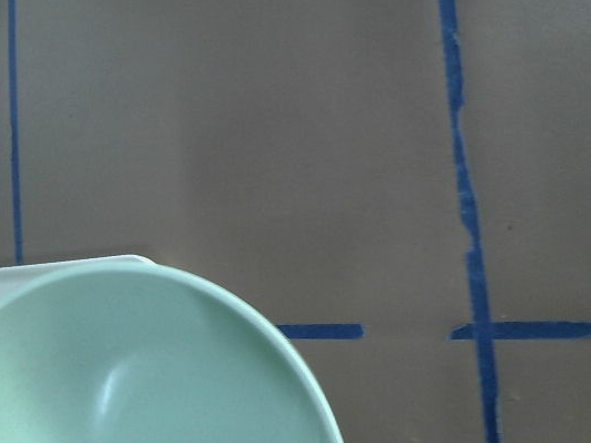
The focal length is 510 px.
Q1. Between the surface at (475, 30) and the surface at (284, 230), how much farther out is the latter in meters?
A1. 0.052 metres.

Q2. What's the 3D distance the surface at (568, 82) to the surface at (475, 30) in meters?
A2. 0.061 metres.

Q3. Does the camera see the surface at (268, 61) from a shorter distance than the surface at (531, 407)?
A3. No.

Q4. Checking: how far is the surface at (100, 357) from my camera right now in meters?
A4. 0.189 metres.

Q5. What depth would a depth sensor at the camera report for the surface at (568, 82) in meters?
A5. 0.281 metres.

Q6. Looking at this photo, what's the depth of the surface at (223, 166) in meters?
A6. 0.380 metres.

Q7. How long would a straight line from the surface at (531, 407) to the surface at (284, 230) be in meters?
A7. 0.182 metres.

